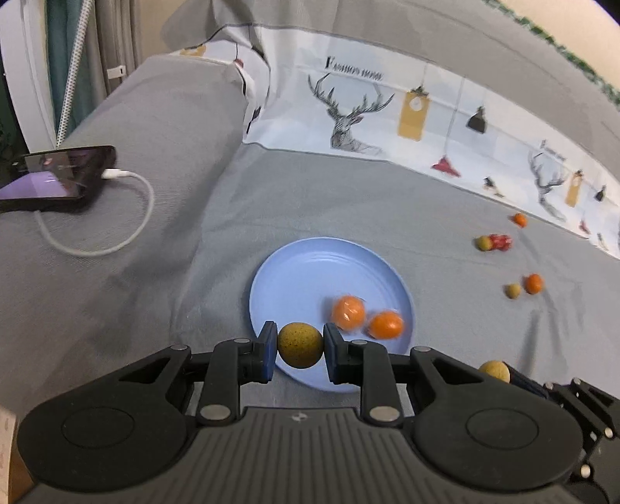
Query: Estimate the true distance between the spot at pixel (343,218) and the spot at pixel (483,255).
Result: Best guess: 271mm.
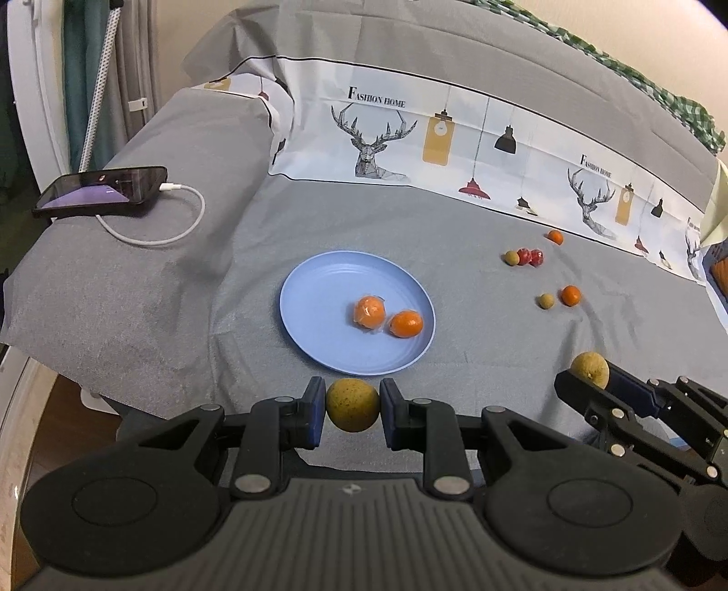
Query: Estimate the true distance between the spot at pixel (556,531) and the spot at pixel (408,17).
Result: Best guess: 824mm.
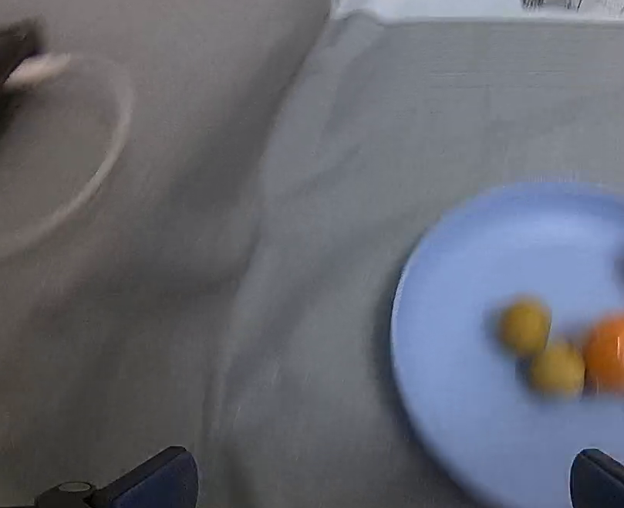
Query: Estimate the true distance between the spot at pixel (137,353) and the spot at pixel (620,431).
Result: Best guess: 218mm.
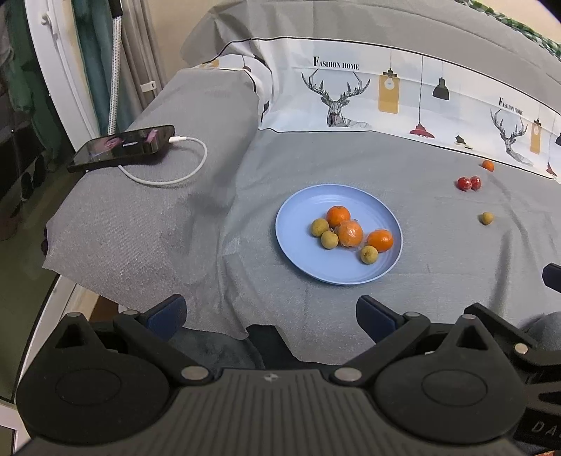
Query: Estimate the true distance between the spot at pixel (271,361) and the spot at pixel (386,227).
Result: Best guess: 272mm.
